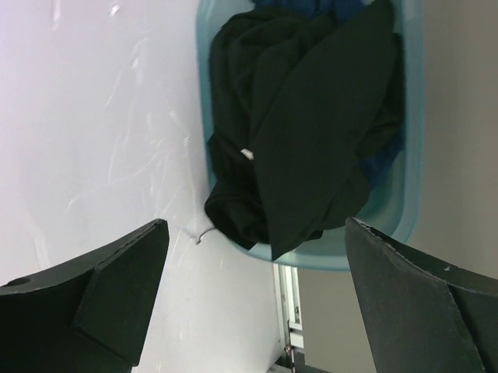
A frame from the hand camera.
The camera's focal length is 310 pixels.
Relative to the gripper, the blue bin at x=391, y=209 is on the right.
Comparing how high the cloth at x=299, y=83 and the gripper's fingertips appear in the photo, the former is higher.
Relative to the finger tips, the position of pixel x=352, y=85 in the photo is higher.
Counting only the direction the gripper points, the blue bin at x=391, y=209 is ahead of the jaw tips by 10.4 cm.
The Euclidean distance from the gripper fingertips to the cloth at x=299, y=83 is 19.0 cm.
